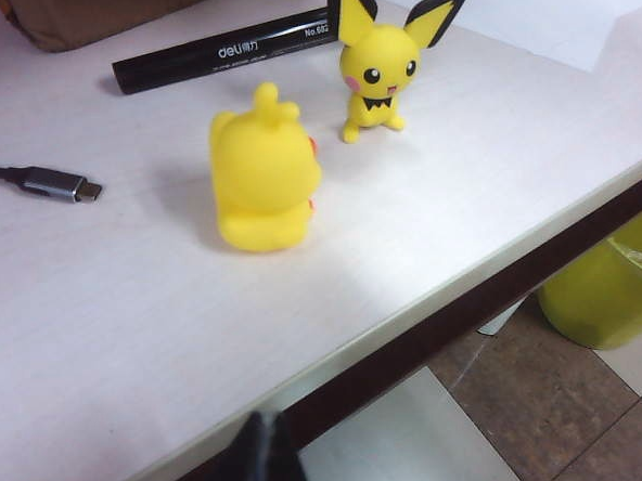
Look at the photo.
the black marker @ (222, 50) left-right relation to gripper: left
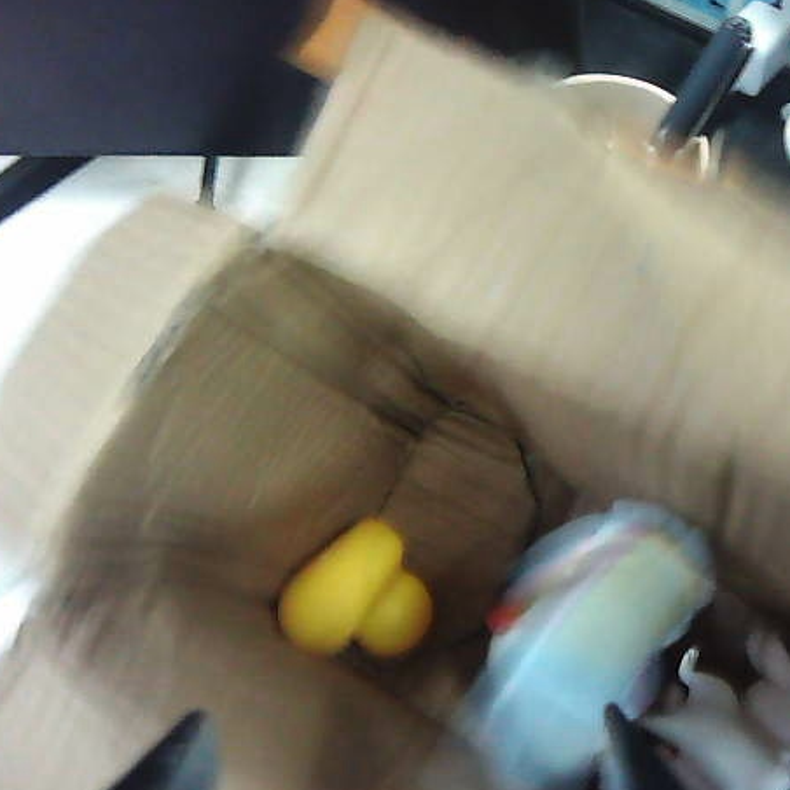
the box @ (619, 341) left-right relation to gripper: right
